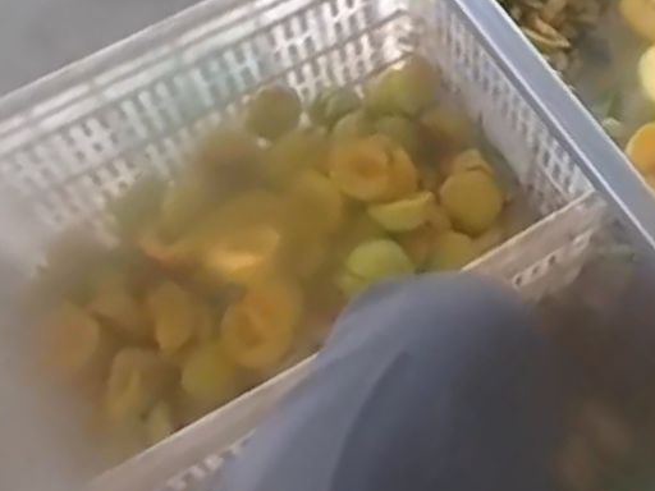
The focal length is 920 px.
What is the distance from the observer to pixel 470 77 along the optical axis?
0.904 m

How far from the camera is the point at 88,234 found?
3.307ft

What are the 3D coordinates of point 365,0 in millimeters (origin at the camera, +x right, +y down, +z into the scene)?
(38, -247, 917)

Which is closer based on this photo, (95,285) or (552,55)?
(552,55)

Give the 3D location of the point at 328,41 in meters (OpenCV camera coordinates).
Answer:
(0.001, -0.211, 0.945)

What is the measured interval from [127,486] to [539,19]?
1.404ft

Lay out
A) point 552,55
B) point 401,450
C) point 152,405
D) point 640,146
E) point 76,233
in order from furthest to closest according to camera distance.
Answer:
point 76,233 > point 152,405 > point 552,55 > point 640,146 > point 401,450

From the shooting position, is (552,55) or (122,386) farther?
(122,386)

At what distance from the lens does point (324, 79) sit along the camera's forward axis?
987 millimetres

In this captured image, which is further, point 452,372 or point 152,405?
point 152,405

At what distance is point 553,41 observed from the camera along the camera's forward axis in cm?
59.8

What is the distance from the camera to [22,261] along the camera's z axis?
100.0cm

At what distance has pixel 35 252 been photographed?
99.8cm

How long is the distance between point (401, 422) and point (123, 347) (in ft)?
1.503

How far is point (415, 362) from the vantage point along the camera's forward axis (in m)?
0.497

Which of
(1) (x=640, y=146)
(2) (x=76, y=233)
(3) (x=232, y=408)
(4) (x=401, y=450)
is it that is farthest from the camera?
(2) (x=76, y=233)

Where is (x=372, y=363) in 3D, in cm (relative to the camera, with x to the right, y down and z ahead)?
(2.6, 6.5, 51.5)

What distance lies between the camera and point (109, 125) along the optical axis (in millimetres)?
886

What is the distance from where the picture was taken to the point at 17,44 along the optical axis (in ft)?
3.978

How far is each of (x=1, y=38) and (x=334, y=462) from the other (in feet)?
2.995

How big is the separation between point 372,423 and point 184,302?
0.416 meters

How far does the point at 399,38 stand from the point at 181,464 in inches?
20.77

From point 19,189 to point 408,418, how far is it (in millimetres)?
556
